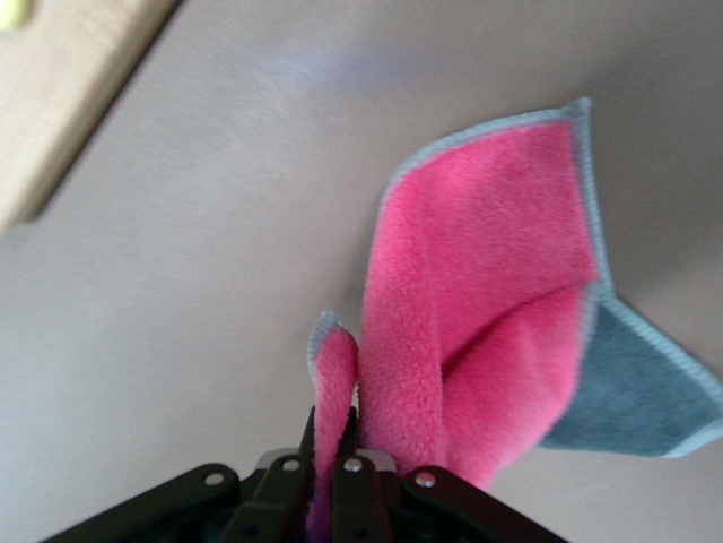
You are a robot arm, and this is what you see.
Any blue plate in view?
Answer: no
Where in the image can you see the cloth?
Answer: (x=486, y=306)
